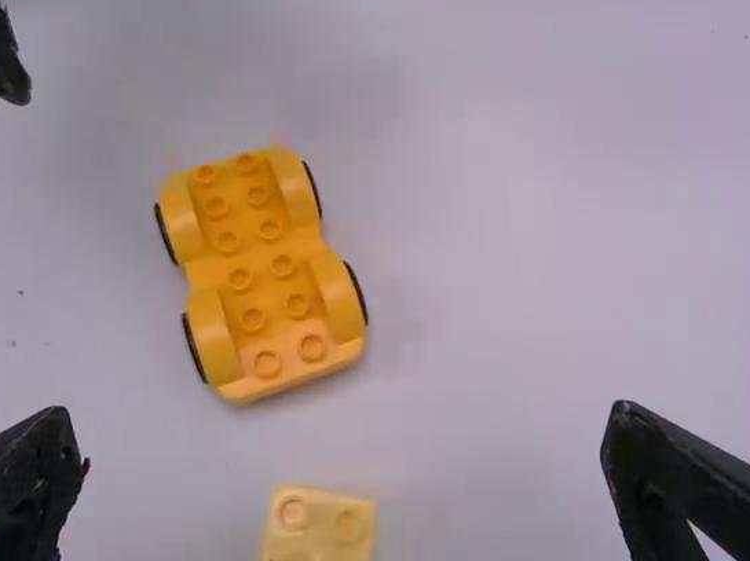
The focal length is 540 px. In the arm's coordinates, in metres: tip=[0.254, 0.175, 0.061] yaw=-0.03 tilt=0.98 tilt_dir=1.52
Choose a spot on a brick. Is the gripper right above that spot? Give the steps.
Brick: pixel (319, 527)
Spot straight below the gripper: (334, 489)
Offset right in the image ≈ -0.005 m
Offset up in the image ≈ -0.011 m
Image right, in the arm's axes = (cos(yaw), sin(yaw)) = (cos(-0.03), sin(-0.03)) = (1.000, -0.030)
Image up, in the arm's axes = (-sin(yaw), cos(yaw)) = (0.030, 1.000)
Move = offset right × image right + offset up × image up = -0.005 × (1.000, -0.030) + (-0.011) × (0.030, 1.000) = (-0.005, -0.011) m
New position = tip + move = (0.254, 0.175) + (-0.005, -0.011) = (0.249, 0.164) m
Distance to move = √((-0.005)² + (-0.011)²) = 0.012 m
Lined up (within 0.02 m)? 0.012 < 0.02, so yes
